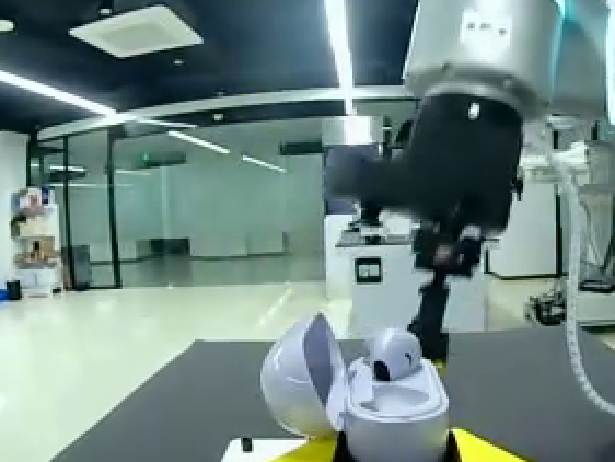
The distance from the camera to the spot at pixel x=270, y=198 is 203 inches.
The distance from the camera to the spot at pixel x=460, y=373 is 22 inches.
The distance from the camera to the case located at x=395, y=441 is 4 inches.
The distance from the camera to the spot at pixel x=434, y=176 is 10 inches.
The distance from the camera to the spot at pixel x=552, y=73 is 10 inches.
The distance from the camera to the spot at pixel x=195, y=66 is 180 inches.
